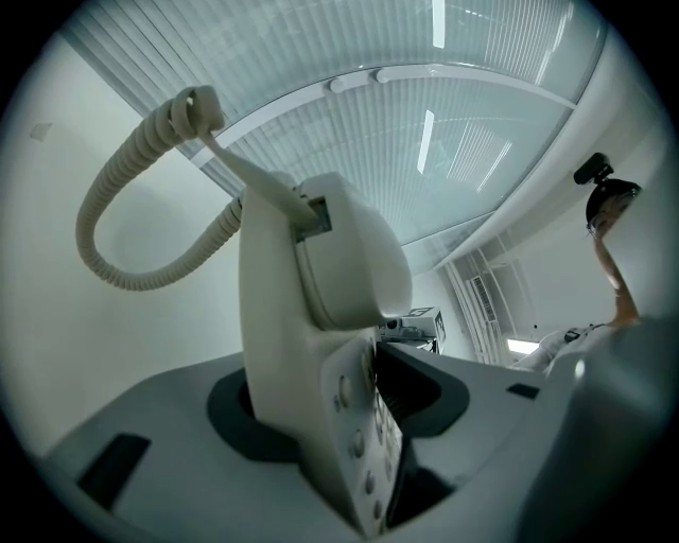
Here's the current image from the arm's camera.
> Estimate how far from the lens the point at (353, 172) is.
439 millimeters.
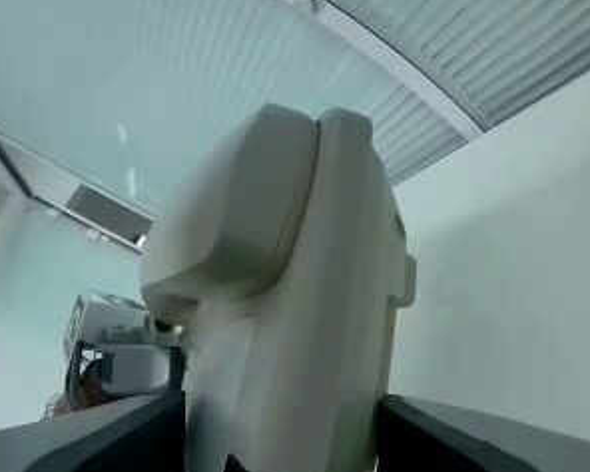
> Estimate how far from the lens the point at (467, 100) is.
411 millimeters.
